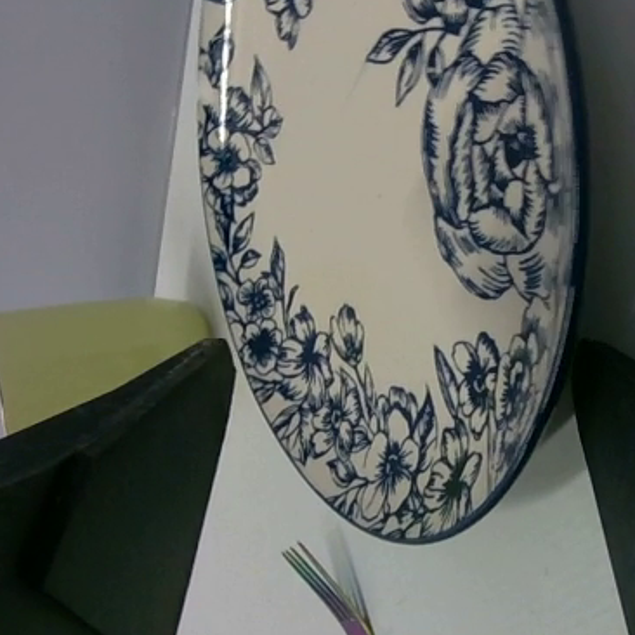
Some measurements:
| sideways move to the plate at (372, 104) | 1 centimeter to the left |
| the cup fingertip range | 27 centimeters |
